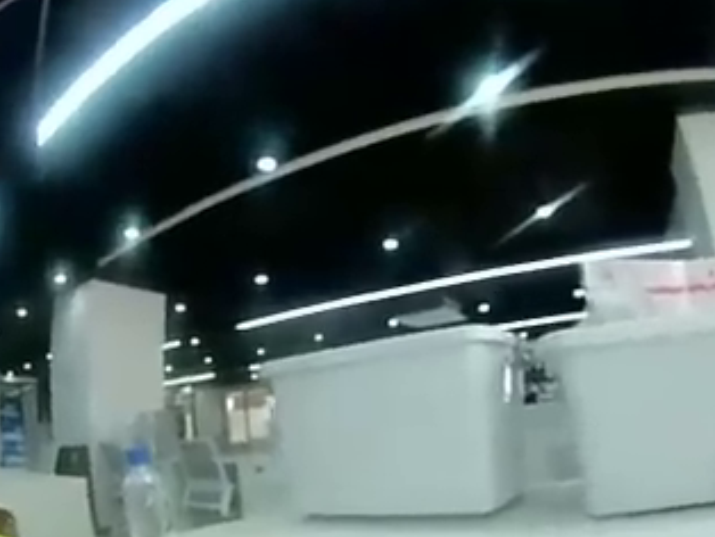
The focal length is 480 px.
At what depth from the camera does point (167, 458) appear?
11.407 ft

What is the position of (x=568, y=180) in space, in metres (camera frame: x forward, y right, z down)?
(3.666, 1.678, -0.779)

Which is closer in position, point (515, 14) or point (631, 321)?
point (631, 321)

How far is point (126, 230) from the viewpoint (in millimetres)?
4223

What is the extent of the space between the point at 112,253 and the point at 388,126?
300.6 cm

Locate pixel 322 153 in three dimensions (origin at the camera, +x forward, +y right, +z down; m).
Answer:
(3.271, -0.262, -0.795)

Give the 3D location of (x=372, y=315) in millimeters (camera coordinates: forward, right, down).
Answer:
(4940, 153, 477)

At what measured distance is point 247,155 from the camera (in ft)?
11.400

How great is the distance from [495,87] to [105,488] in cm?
443.8

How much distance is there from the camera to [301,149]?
3.443 m

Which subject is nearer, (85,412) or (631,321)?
(631,321)

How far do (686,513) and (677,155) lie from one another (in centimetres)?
301.2

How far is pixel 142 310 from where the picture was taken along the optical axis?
4829mm

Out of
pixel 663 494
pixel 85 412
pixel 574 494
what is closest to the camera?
pixel 663 494

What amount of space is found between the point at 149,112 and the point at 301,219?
6.112 feet

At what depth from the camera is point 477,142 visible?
3.409 m

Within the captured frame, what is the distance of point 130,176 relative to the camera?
3.553 m

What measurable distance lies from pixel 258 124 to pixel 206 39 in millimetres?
811

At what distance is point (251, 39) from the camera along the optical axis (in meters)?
2.534

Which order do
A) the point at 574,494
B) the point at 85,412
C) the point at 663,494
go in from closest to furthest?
the point at 663,494
the point at 574,494
the point at 85,412

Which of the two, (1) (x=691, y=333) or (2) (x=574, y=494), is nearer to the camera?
(1) (x=691, y=333)

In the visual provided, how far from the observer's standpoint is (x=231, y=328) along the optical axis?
5328mm

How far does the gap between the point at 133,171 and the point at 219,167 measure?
2.394 ft
